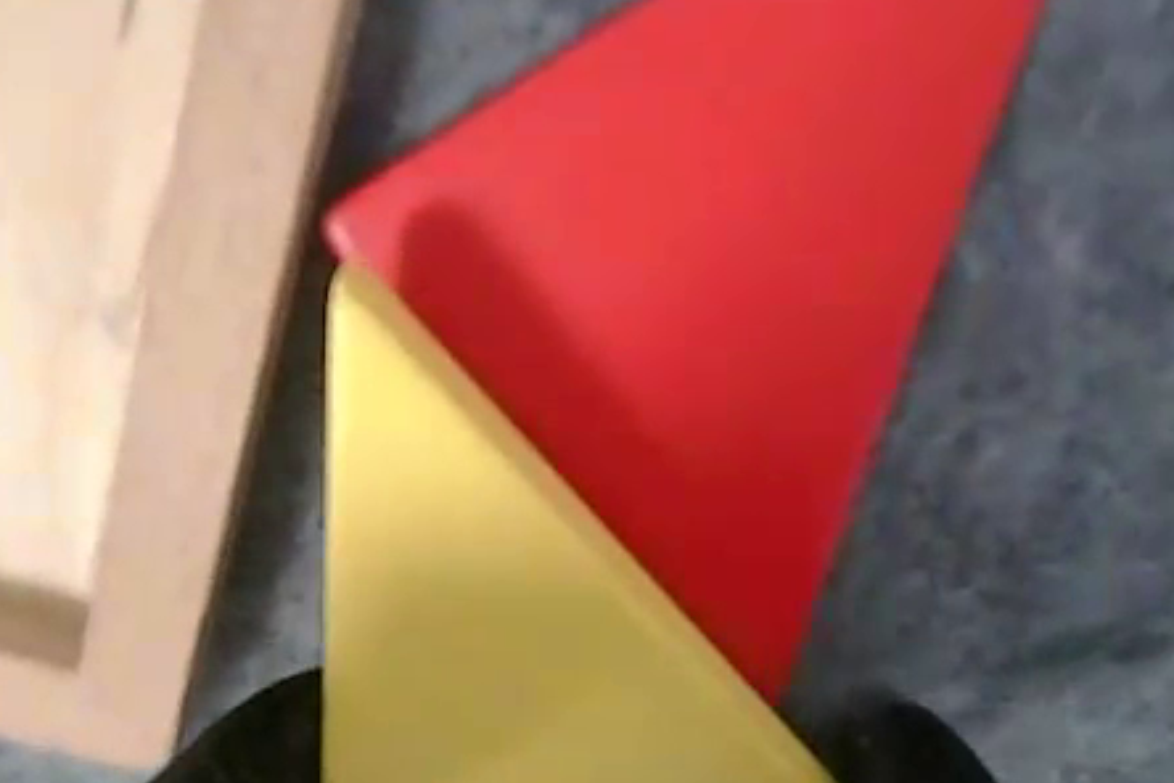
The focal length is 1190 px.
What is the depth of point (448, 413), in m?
0.093
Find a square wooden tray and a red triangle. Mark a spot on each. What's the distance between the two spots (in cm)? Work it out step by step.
Square wooden tray: pixel (1, 125), depth ≈ 9.6 cm
Red triangle: pixel (678, 244), depth ≈ 9.6 cm
Difference in the image plane ≈ 5.5 cm
Depth difference = 9.6 − 9.6 = 0.0 cm
Total distance = √(difference in the image plane² + depth difference²) = √(5.5² + 0.0²) = 5.5 cm
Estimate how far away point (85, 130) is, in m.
0.096
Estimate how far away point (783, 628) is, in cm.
11.1
